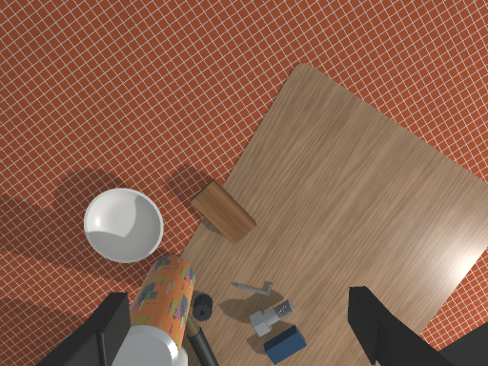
fingertip distance (the marker near (199,343)) - 25.1 centimetres
planar end effector move to the bolt near (270,317) - Right: 3.7 centimetres, down: 13.3 centimetres
Image-frame vertical shift to point the gripper at the can near (158,315) - Down
Image up/down needed from the tool axis for the gear near (202,307) - Down
the gear near (202,307) left/right from fingers - Left: 4.0 centimetres
fingers-to-block near (284,344) vertical offset, gripper frame - Down: 17.2 centimetres
